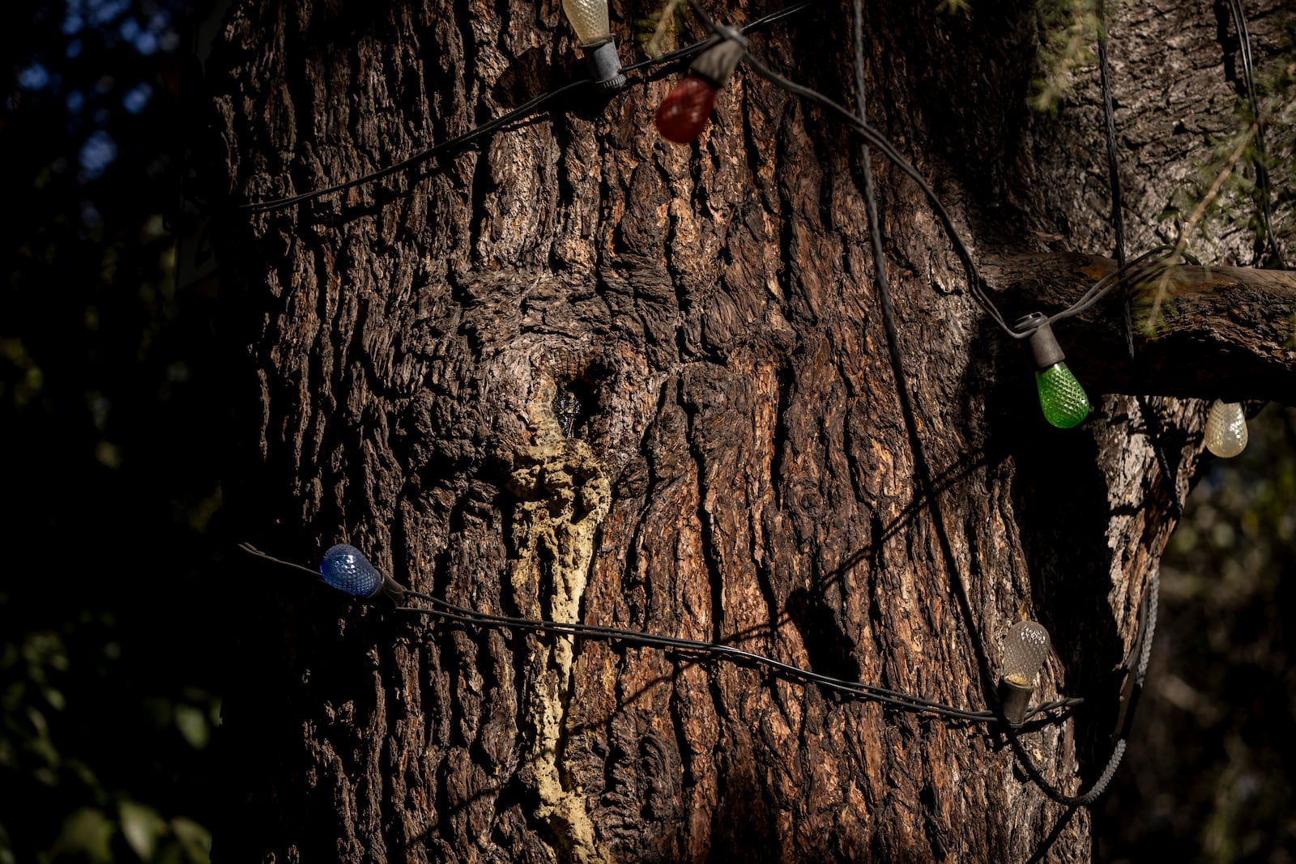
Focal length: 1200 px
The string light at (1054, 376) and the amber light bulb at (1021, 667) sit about 19.9 cm from each other.
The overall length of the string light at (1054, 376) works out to 7.5 cm.
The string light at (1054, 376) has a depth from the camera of 75.4 cm.
